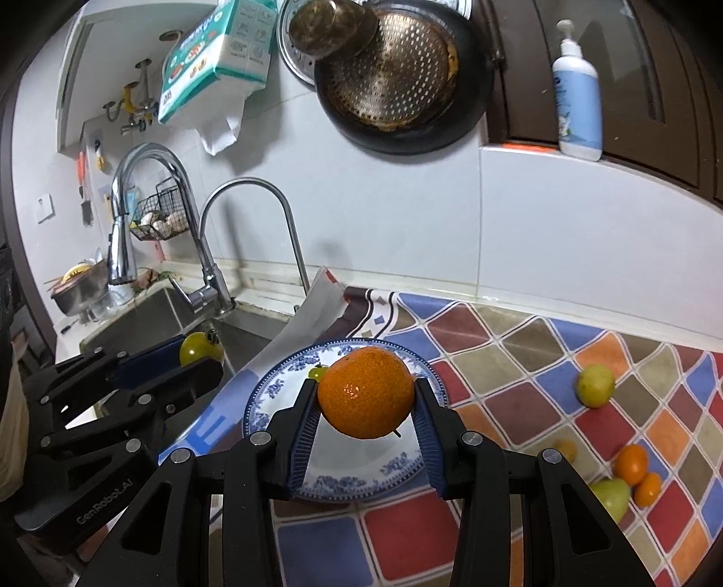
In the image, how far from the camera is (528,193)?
0.260 meters

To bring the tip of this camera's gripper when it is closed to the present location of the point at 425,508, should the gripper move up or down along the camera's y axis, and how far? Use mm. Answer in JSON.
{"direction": "down", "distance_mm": 125}

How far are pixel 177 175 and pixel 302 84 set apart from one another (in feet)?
0.904

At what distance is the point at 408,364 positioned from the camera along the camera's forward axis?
0.321 meters

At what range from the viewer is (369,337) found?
0.385 meters

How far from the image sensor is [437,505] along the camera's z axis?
0.183 meters

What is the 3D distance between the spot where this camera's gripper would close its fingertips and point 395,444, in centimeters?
14.1

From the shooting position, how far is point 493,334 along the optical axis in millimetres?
342

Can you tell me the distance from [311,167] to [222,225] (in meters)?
0.308

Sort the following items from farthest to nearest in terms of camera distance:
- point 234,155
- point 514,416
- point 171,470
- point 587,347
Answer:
point 234,155 > point 587,347 > point 514,416 > point 171,470

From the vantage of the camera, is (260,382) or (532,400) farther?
(260,382)

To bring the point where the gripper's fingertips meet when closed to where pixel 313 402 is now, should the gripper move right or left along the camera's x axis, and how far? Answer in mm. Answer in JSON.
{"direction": "left", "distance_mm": 21}

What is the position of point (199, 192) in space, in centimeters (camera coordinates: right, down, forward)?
(-39.7, -28.5, 54.1)

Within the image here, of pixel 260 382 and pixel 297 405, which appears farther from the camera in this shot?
pixel 260 382

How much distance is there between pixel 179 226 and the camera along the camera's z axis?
1.858ft

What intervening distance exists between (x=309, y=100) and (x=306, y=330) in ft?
1.111

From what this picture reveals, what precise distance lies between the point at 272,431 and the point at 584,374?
0.305 meters

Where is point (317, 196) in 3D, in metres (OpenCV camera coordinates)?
(-0.074, -0.178, 0.403)

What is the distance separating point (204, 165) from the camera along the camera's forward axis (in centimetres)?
48.6

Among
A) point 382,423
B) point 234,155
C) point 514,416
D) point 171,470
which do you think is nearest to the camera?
point 171,470

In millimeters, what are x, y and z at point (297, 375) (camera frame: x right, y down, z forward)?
(-83, 79, 328)

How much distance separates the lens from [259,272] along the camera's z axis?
1.844 ft

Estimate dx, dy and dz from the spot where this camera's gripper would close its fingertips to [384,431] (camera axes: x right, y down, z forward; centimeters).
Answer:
(0.6, 0.8, -3.3)

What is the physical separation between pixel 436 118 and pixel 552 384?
0.324 meters

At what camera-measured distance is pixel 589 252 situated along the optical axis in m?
0.252

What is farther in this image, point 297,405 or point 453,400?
point 453,400

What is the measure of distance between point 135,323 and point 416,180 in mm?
779
